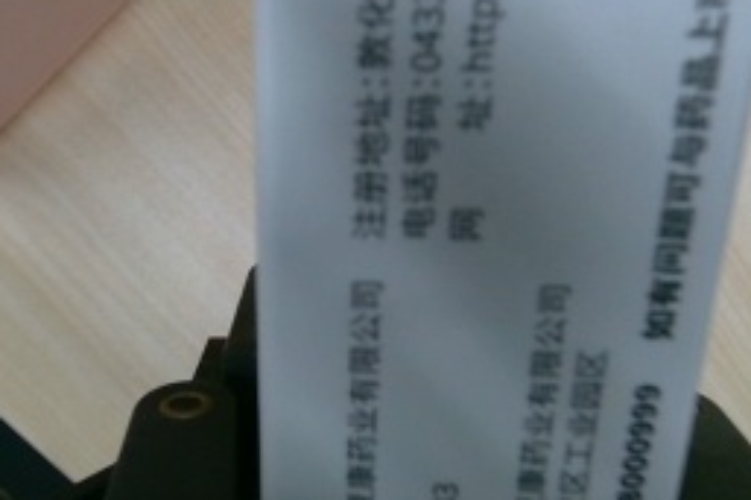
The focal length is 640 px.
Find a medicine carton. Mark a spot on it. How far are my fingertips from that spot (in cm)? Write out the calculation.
Where the fingertips would meet: at (382, 299), depth: about 11.2 cm
Medicine carton: at (504, 206), depth: about 5.2 cm
Ahead = object depth - fingertip depth = 5.2 - 11.2 = -6.0 cm
Right of the fingertips: about 0.5 cm
Down from the fingertips: about -1.1 cm
Total distance = sqrt(ahead^2 + right^2 + down^2) = sqrt((-6.0)^2 + 0.5^2 + (-1.1)^2) = 6.1 cm
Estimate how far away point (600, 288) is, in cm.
5.4
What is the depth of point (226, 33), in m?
0.195
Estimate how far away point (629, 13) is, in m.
0.048
